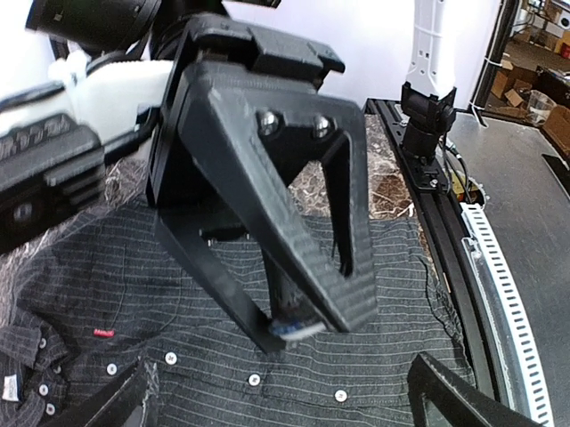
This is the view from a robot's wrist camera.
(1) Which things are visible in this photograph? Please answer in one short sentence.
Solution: The photograph shows a dark striped button-up shirt on a marbled surface, black robotic grippers, a white robotic arm, a perforated metal strip, and some cardboard boxes in the background.
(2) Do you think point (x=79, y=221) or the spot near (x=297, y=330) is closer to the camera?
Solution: the spot near (x=297, y=330)
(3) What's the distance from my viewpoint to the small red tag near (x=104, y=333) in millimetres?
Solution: 287 mm
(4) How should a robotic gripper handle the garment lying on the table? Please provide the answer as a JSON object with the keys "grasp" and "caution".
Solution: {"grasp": "Pinch a single edge or corner of the fabric gently between the fingers.", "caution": "Avoid pulling on the buttons and move slowly to prevent new creases."}
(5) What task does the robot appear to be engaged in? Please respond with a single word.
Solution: Folding
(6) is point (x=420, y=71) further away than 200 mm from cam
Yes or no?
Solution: yes
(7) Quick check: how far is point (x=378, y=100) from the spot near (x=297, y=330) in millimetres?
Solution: 678 mm
